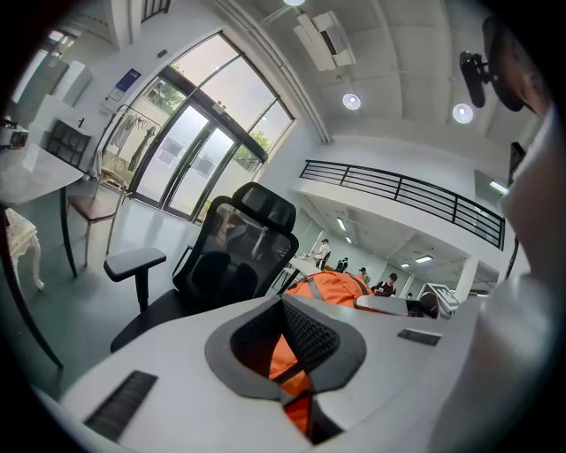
(1) Pixel (338,119) vs pixel (184,170), which is nearer the lens?
Solution: Pixel (184,170).
(2) How far back from the lens is the chair near (238,257)? Roughly is fine. Answer n/a if you can't see it.
Solution: About 0.7 metres.
(3) does the camera sit more than 1 metre from pixel (216,193)
Solution: Yes.
